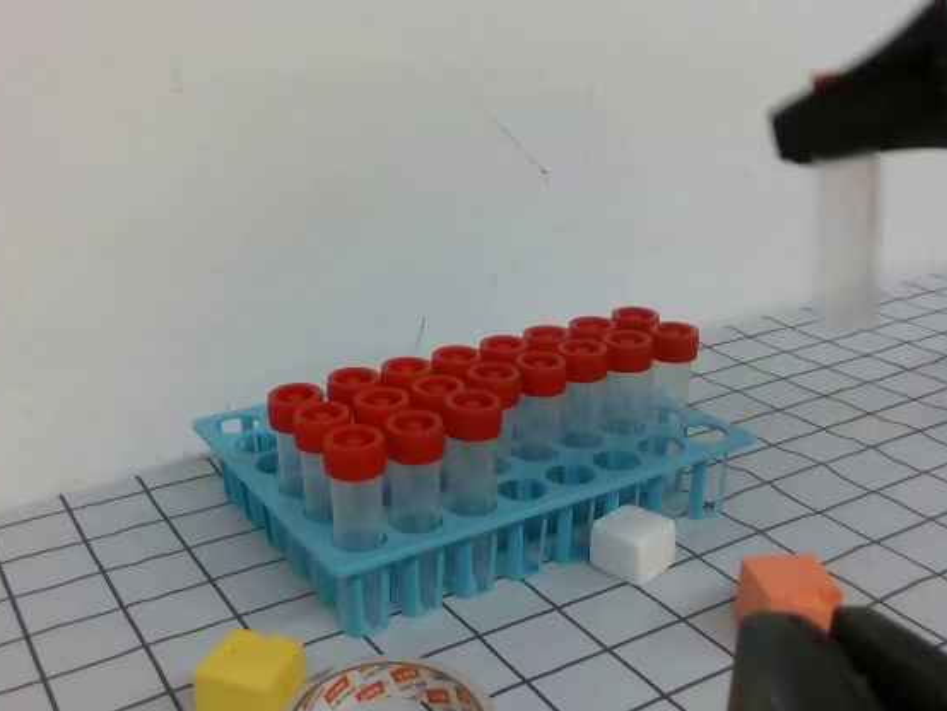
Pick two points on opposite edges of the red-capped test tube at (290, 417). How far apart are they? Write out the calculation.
True size ≈ 5.3 cm
Edges: (278, 475), (298, 383)
Size in pixels = √((298 - 278)² + (475 - 383)²) = 94 px
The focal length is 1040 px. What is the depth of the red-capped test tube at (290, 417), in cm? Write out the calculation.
Distance from the camera = focal length × true size / size in pixels = 1040 × 5.3 / 94 = 58.6 cm
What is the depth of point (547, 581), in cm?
58.1
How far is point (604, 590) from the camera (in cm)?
57.1
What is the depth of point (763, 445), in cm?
74.9
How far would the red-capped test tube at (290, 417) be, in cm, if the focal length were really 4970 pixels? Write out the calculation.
Distance from the camera = focal length × true size / size in pixels = 4970 × 5.3 / 94 = 280.2 cm
